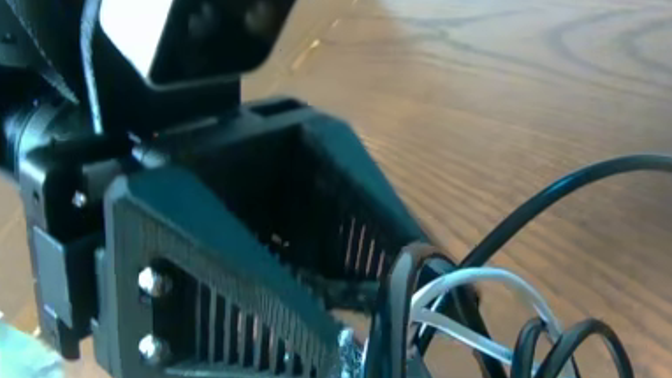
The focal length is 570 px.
The spot at pixel x=484, y=187 is how far from the camera? In cm, please.
Roughly 48.8 cm
How far away does the spot at pixel x=23, y=41 sit from the point where this was shot? In cm, please.
Roughly 18.7 cm
depth of the spot at pixel x=122, y=48
In cm, please.
Roughly 14.1 cm
Is the spot at pixel x=220, y=187 in excess of 40 cm from the lens? (yes/no)
No
Please estimate how far the spot at pixel x=220, y=187 lies from the spot at pixel x=122, y=48. In cm, please.
Roughly 4.7 cm
What distance separates the spot at pixel x=642, y=85 from the camera? In cm, please.
Roughly 43.6 cm
Does the spot at pixel x=131, y=94 appear deeper in the image than the spot at pixel x=516, y=139? (yes/no)
No
How much is the distance from the spot at pixel x=484, y=187 to the spot at pixel x=516, y=139? In cm, please.
Roughly 5.2 cm
